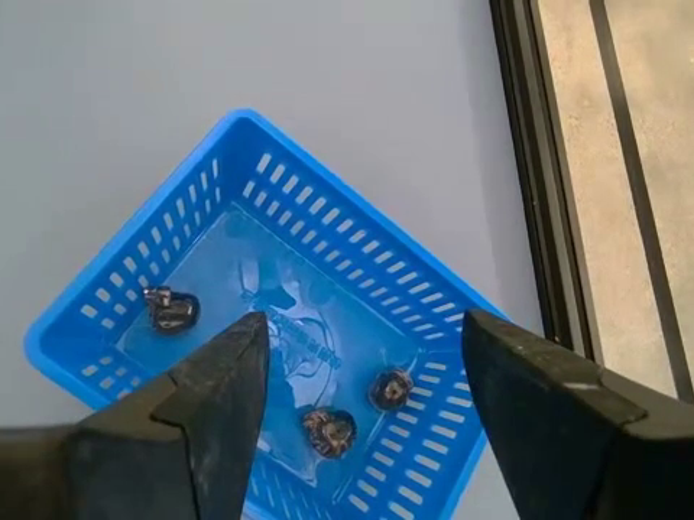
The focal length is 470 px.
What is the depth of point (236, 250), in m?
0.219
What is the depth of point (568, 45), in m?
1.509
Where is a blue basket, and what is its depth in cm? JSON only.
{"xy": [255, 233], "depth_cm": 22.4}
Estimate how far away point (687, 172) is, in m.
1.561
